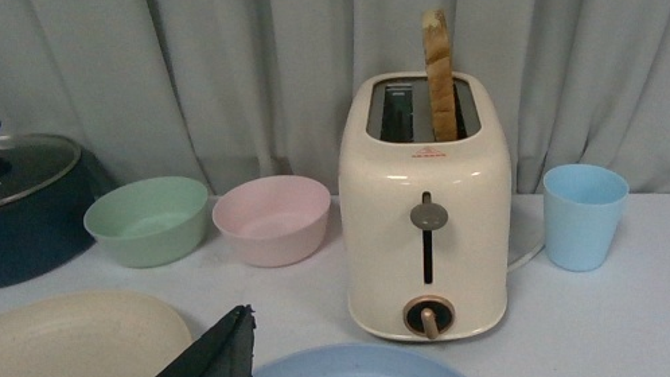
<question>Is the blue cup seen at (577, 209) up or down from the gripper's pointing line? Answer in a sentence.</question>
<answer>In the gripper's own frame, pointing straight at the blue cup seen at (577, 209) requires the gripper to move down.</answer>
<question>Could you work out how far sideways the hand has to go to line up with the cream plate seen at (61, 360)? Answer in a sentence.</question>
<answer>Compared with the fingertips, the cream plate seen at (61, 360) sits off to the side by 11.1 inches to the left.</answer>
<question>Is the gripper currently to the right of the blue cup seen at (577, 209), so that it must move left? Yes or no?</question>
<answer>No.</answer>
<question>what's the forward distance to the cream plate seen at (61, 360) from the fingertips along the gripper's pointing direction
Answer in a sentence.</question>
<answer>The axial distance from the jaws to the cream plate seen at (61, 360) is 8.6 inches.</answer>
